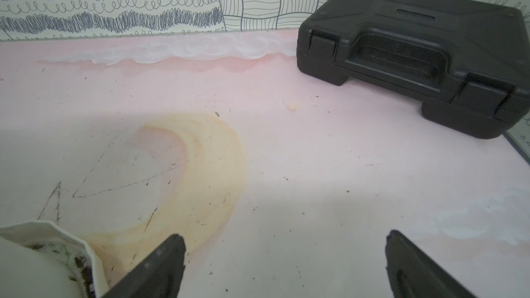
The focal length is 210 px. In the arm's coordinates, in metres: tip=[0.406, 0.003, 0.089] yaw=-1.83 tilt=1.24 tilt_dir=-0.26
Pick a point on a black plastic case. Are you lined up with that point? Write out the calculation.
Black plastic case: pixel (416, 59)
Where the gripper would land if it went straight down: (284, 279)
Offset right in the image ≈ 0.144 m
Offset up in the image ≈ 0.175 m
Image right, in the arm's axes = (cos(yaw), sin(yaw)) = (cos(-1.83), sin(-1.83)) = (-0.256, -0.967)
Image up, in the arm's axes = (-sin(yaw), cos(yaw)) = (0.967, -0.256)
Move = offset right × image right + offset up × image up = 0.144 × (-0.256, -0.967) + 0.175 × (0.967, -0.256) = (0.132, -0.184) m
New position = tip + move = (0.406, 0.003) + (0.132, -0.184) = (0.538, -0.181) m
Distance to move = √(0.132² + (-0.184)²) = 0.226 m
Lined up (within 0.02 m)? 0.226 ≥ 0.02, so no
